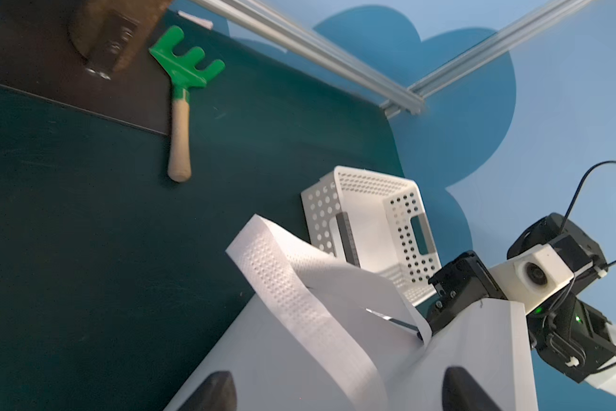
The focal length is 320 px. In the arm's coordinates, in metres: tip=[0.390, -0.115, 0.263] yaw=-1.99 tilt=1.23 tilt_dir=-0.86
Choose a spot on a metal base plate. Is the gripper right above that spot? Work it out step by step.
Metal base plate: pixel (36, 60)
Going straight down, the gripper lands at: (81, 387)
Error right in the image ~ -0.114 m
Error up in the image ~ 0.221 m
Image right, in the arm's axes = (cos(yaw), sin(yaw)) = (cos(-1.99), sin(-1.99)) = (-0.407, -0.913)
Image up, in the arm's axes = (-sin(yaw), cos(yaw)) = (0.913, -0.407)
Move = error right * image right + error up * image up = -0.114 * (-0.407, -0.913) + 0.221 * (0.913, -0.407) = (0.248, 0.014) m
Target = tip + move = (0.390, -0.115) + (0.248, 0.014) = (0.638, -0.101) m
Distance to move = sqrt(0.248**2 + 0.014**2) = 0.248 m
Lined up (within 0.02 m)? 0.248 >= 0.02, so no
